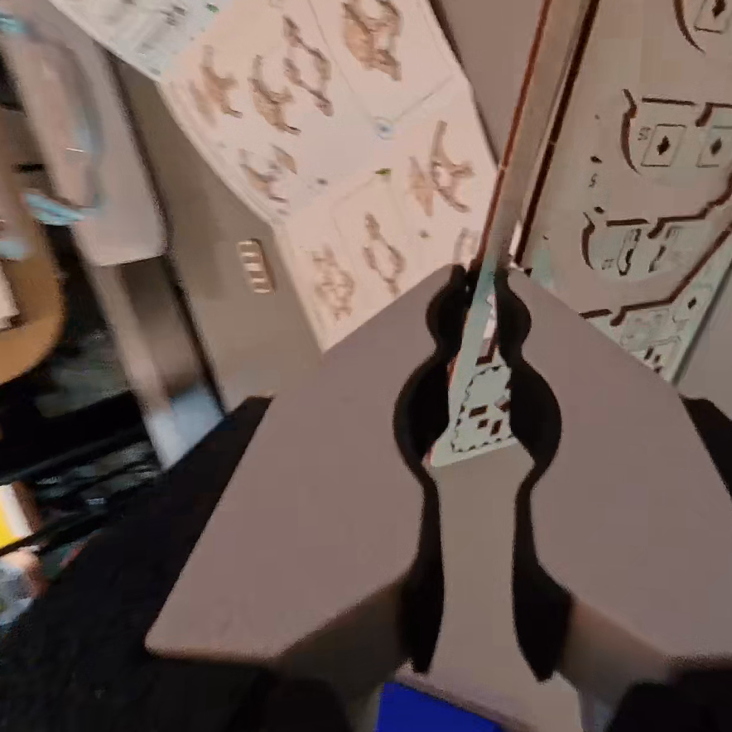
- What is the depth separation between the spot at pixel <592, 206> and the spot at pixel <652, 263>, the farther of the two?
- 2.2 centimetres
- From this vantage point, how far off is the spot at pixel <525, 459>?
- 28.1 centimetres
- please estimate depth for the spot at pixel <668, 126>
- 13.7 centimetres
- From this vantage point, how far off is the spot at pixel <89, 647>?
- 7.1 centimetres
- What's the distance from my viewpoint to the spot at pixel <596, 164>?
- 13.5 centimetres
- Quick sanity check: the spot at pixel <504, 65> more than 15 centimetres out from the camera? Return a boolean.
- true
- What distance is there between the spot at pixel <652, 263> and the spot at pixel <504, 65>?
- 9.8 centimetres
